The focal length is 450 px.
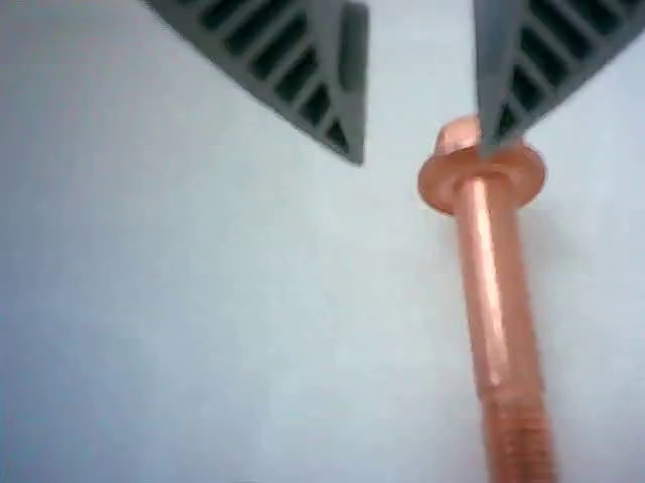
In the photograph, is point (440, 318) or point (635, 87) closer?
point (635, 87)

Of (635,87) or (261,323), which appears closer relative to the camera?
(635,87)

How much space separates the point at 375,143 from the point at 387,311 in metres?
0.08

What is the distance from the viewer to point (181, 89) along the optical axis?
156 mm

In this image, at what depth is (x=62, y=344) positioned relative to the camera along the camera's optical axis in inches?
9.01

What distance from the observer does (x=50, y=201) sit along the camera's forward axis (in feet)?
0.61

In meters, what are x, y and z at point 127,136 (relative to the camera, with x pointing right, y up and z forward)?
(-0.071, 0.039, 0.167)

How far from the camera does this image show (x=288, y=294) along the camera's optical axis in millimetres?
199

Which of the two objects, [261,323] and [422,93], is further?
[261,323]

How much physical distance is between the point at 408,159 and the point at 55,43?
0.414 ft

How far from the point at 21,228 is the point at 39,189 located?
24mm

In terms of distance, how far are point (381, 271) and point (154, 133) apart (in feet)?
0.34

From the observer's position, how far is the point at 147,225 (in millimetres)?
187

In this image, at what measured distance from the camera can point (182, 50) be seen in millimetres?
150

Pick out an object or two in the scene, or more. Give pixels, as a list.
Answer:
- copper-coloured bolt (494,303)

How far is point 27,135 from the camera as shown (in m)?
0.17

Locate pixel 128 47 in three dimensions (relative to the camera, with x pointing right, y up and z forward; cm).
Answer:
(-6.4, 6.4, 15.1)

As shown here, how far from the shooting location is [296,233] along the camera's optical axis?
18.3cm
